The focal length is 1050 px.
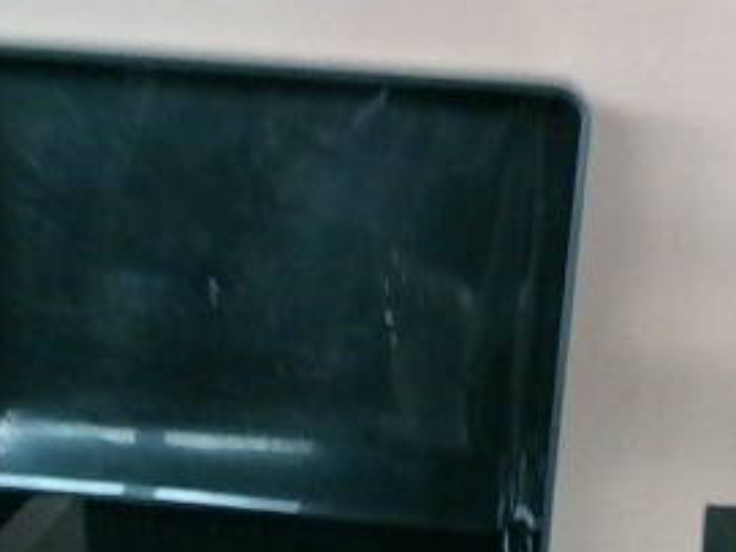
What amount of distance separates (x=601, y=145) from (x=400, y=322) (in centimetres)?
12.7

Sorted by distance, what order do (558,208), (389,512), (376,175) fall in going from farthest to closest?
(389,512), (376,175), (558,208)

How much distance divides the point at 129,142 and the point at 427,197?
0.14 meters

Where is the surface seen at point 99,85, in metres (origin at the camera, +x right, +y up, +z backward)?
(-0.124, 0.089, -0.496)

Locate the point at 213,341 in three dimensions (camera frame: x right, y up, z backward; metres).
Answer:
(-0.073, -0.030, -0.523)

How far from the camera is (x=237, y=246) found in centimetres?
50.8

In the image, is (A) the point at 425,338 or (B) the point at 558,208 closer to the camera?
(B) the point at 558,208

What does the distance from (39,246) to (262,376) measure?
12.3 centimetres

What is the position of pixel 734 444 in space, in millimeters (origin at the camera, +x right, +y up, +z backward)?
(177, -81, -505)

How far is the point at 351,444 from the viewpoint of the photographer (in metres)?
0.53

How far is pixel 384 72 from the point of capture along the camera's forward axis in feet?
1.55

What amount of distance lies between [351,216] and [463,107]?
0.07 meters

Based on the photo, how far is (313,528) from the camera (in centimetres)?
53.4

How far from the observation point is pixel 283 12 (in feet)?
1.56

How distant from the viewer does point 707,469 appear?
20.07 inches

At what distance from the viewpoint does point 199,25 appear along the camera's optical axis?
19.04 inches

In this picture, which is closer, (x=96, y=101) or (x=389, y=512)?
(x=96, y=101)

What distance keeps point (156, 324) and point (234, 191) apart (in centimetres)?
7.7

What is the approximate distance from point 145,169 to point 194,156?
0.02 metres

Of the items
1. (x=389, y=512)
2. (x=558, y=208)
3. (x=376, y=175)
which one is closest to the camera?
(x=558, y=208)

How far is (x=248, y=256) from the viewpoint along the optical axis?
0.51 metres

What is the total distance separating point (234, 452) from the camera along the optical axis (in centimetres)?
53.7

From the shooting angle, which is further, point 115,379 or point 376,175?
point 115,379
